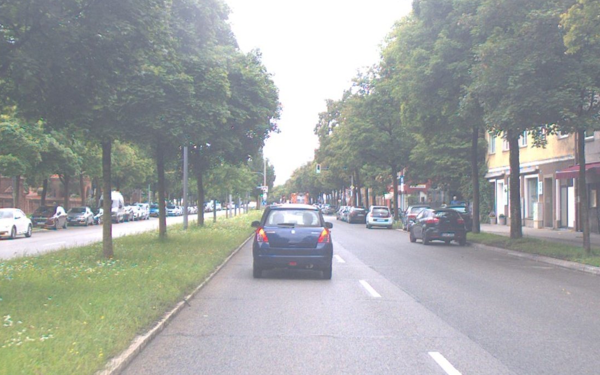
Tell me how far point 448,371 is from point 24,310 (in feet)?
17.4

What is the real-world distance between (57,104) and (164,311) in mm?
4169

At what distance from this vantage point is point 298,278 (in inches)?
719

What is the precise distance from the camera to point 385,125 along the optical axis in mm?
68034

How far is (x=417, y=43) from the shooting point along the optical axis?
110ft

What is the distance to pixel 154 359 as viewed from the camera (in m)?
8.77

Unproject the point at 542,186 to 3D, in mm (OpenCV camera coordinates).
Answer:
(13258, -60, 48476)

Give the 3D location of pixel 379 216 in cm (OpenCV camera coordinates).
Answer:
(540, 186, 5985)

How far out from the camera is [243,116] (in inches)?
1062

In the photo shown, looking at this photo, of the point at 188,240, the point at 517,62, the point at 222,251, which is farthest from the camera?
the point at 188,240

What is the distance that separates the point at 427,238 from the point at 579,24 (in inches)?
694

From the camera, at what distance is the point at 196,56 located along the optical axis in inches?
774

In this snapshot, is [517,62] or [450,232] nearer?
[517,62]

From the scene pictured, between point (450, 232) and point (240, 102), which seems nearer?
point (240, 102)

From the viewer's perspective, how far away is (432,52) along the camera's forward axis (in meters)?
34.2

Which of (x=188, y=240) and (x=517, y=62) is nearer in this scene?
(x=517, y=62)

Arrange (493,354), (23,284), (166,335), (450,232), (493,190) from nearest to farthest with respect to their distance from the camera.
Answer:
(493,354) < (166,335) < (23,284) < (450,232) < (493,190)

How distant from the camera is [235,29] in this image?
1121 inches

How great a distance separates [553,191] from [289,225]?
1254 inches

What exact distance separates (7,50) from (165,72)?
7.25m

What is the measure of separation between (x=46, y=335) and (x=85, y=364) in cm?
133

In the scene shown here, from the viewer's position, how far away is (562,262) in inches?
944

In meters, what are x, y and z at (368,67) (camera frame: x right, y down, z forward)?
(5.39, -8.93, 69.36)
